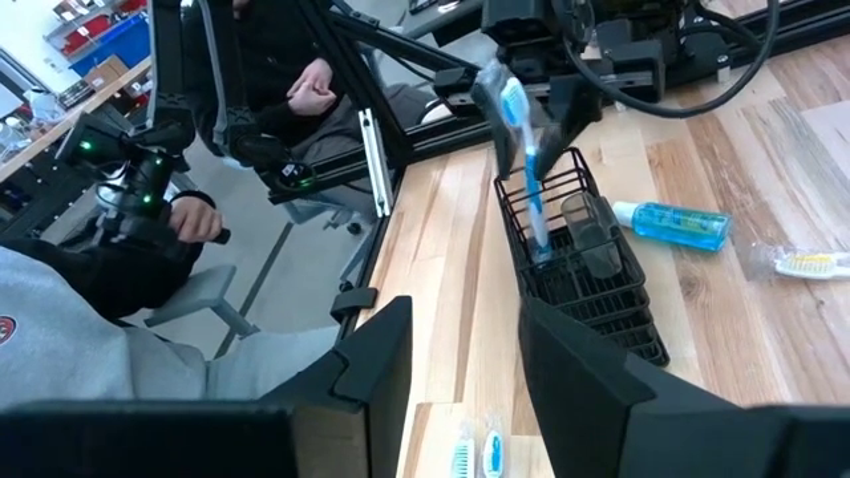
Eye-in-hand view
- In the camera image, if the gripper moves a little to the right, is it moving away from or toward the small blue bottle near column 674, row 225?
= toward
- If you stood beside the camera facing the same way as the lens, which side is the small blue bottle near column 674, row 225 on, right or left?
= right
